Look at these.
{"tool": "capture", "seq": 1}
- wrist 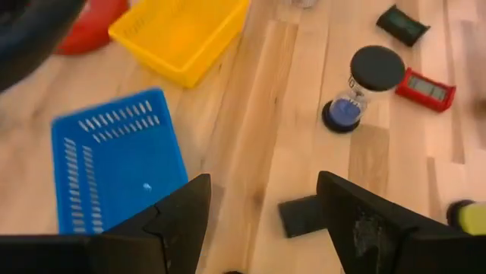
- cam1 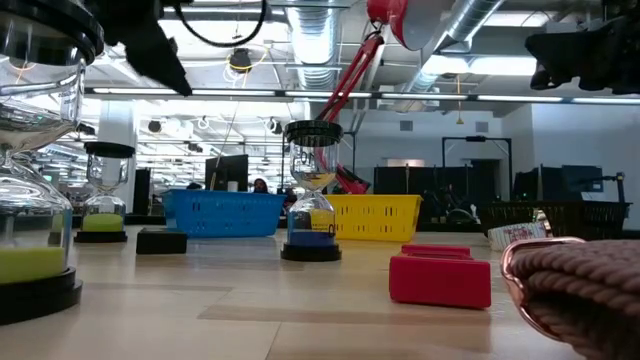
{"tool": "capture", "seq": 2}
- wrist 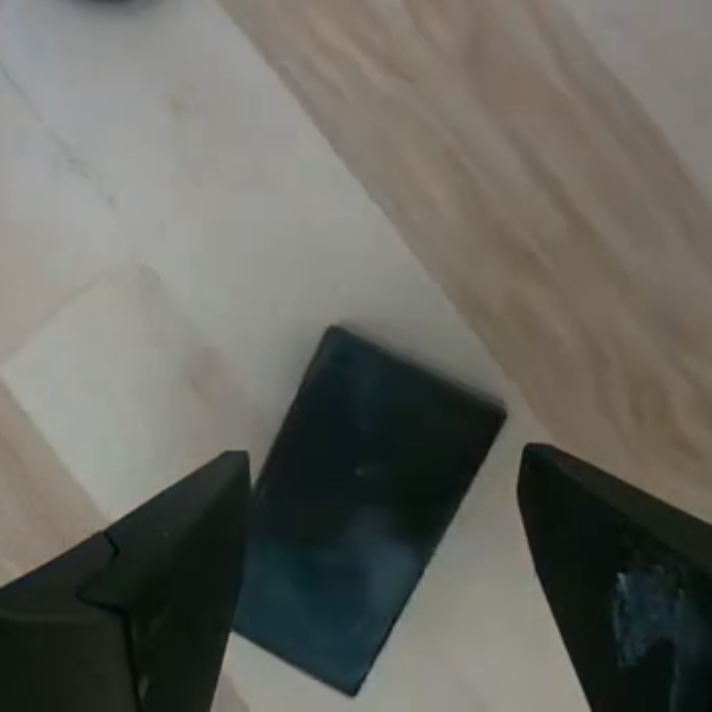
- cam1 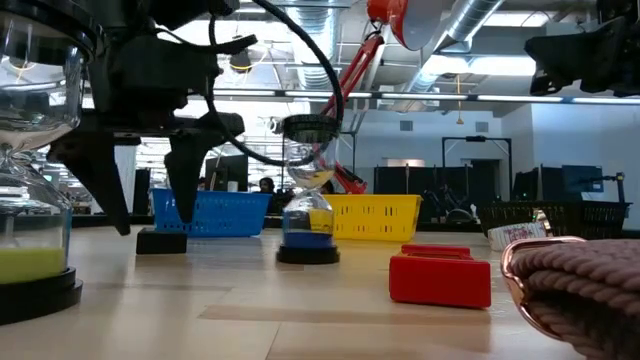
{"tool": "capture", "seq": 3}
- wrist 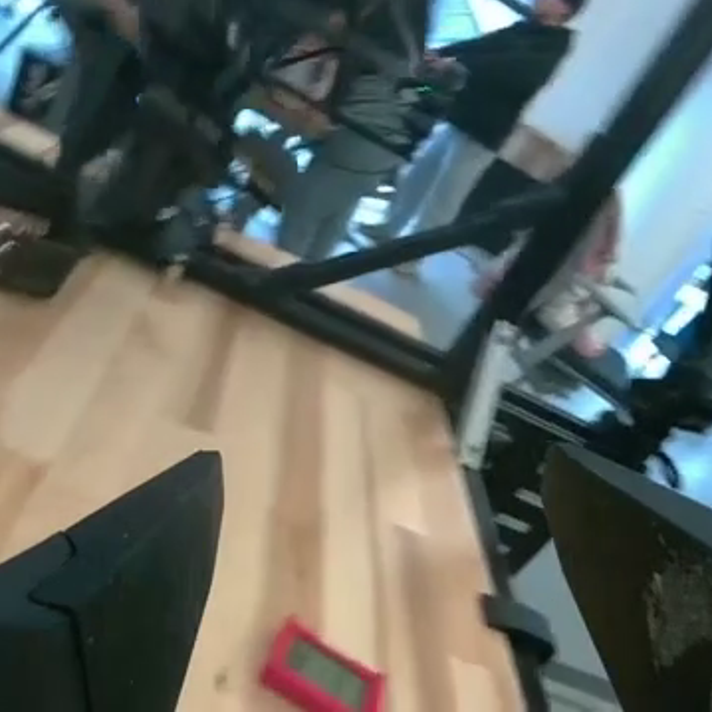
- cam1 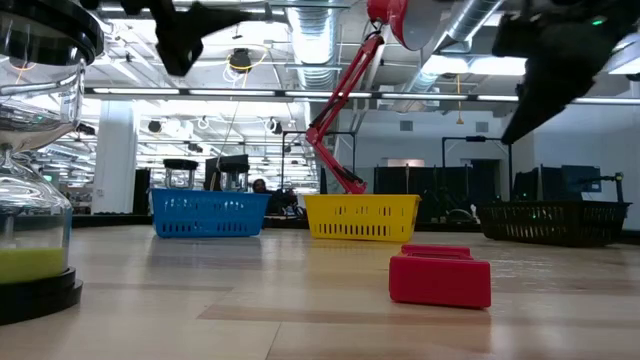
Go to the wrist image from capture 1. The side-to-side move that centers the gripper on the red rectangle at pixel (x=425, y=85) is 22.3 cm to the right.
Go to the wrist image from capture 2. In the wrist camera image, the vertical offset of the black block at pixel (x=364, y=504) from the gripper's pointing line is 0.9 cm down.
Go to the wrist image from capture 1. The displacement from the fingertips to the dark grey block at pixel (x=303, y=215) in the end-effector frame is 4.9 cm to the right, 10.1 cm down and 11.0 cm forward.
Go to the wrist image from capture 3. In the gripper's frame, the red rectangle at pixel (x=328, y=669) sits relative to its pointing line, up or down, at 21.1 cm down.
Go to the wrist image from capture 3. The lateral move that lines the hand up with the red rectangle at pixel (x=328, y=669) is 1.4 cm to the left.
